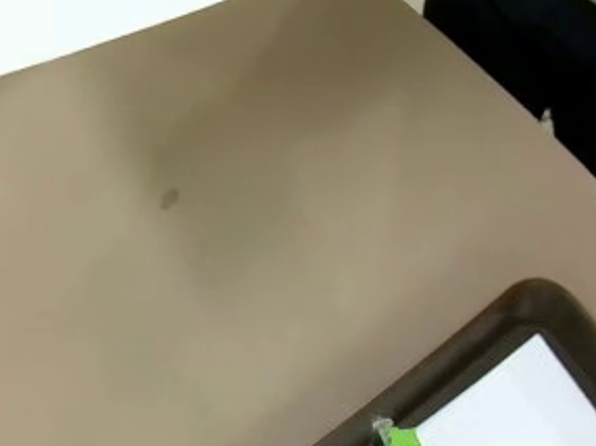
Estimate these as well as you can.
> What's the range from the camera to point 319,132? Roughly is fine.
It's about 54 cm away.
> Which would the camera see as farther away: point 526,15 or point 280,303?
Looks like point 526,15.
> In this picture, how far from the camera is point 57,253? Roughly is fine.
53 cm from the camera.
